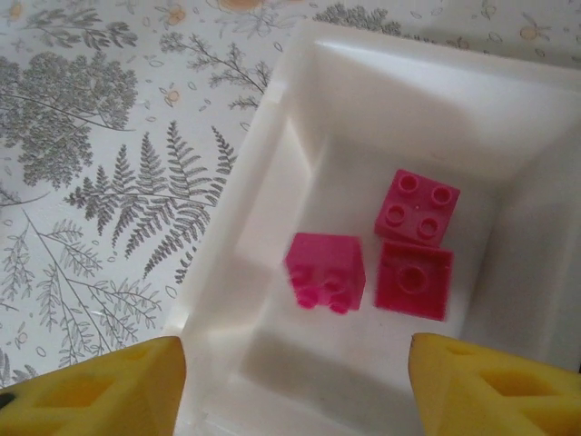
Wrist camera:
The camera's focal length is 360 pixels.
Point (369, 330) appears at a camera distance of 0.180 m.
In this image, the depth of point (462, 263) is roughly 0.178 m.
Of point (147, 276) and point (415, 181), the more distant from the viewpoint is point (147, 276).
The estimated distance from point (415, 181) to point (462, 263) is 0.049 m.
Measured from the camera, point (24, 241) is 0.233 m away.
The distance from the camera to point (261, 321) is 0.190 m.
